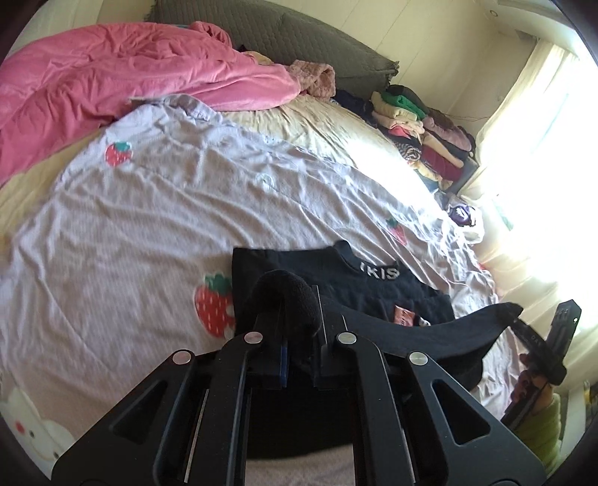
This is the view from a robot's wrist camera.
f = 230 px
**Question:** Give me the range from the camera to the point at (293,120). A rough figure will do. Answer in a sentence.
**Answer:** The range from the camera to the point at (293,120) is 778 mm.

**Question:** What is the distance between the camera and the point at (167,244)? A rough figure will do. Answer in a sentence.
**Answer:** From the look of it, the point at (167,244) is 229 mm from the camera.

**Question:** Depth reading at the point at (147,200)? A rough figure will do. Answer in a sentence.
**Answer:** The camera sees the point at (147,200) at a depth of 252 mm.

**Question:** What's the straight distance from the point at (475,142) over to the point at (360,234)? A rough figure will do. Answer in a sentence.
**Answer:** The distance of the point at (475,142) from the point at (360,234) is about 2183 mm.

